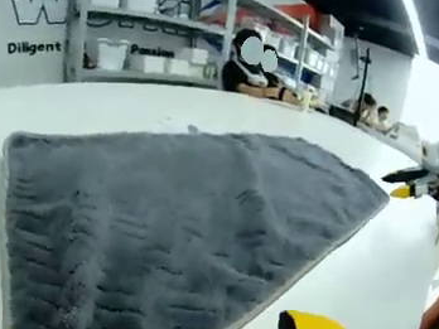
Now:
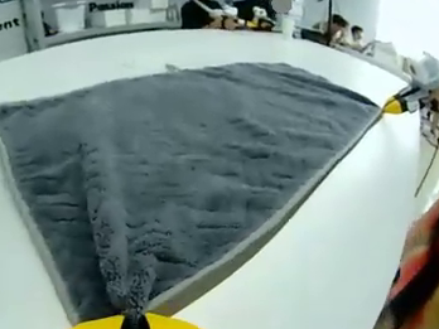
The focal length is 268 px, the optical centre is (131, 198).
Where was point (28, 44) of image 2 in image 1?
[65, 72]
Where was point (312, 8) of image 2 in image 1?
[344, 85]
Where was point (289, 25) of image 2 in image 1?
[319, 100]
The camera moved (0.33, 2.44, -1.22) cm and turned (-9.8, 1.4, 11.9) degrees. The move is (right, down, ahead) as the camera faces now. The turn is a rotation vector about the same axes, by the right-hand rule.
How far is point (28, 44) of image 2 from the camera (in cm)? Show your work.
Same point in image 1: (65, 72)
Lens distortion: too large to triangulate
Estimated depth: about 219.2 cm
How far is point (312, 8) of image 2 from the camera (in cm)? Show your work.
Same point in image 1: (344, 85)
Lens distortion: too large to triangulate
Estimated depth: about 320.5 cm
